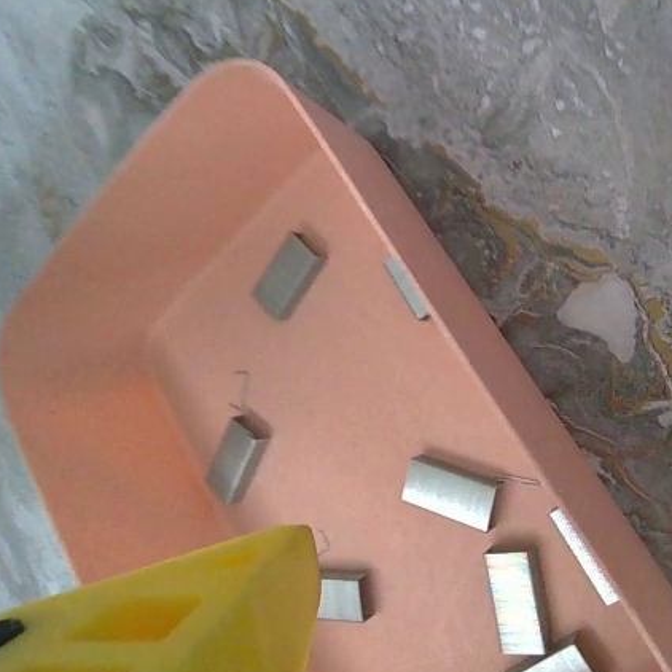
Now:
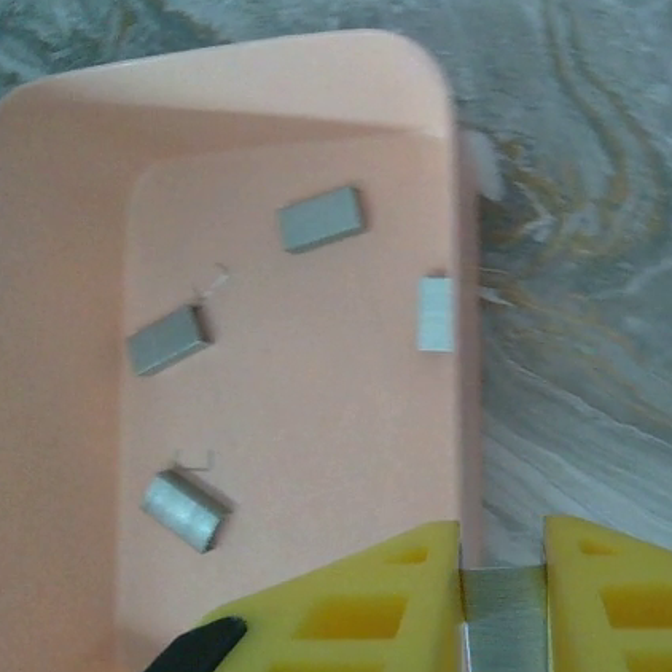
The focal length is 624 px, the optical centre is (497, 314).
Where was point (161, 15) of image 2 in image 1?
[310, 47]
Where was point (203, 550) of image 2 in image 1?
hidden
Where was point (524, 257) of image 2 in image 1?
[639, 434]
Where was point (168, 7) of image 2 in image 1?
[318, 39]
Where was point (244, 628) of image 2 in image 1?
on the gripper
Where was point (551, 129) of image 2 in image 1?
out of view
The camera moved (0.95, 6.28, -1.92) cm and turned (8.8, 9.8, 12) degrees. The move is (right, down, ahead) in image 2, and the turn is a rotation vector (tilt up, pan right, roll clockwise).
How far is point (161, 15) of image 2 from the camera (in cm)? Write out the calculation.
Match in image 1: (310, 47)
Lens distortion: small
Corrected for the turn = (310, 47) rotated by (-8.8, -9.8, -12) degrees = (155, 195)
Parallax in y = 195 - 15 = 180 px
Pixels from centre = 195 - 314 = -119 px
Depth = (focal length * move down - pixels from centre * move ahead) / parallax = (624 * 6.28 - (-119) * (-1.92)) / 180 = (3918.72 - 228.48) / 180 = 3690.24 / 180 = 20.5 cm
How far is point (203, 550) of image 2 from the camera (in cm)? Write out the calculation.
Match in image 1: hidden, so can't triangulate
Depth by eye: about 17.9 cm
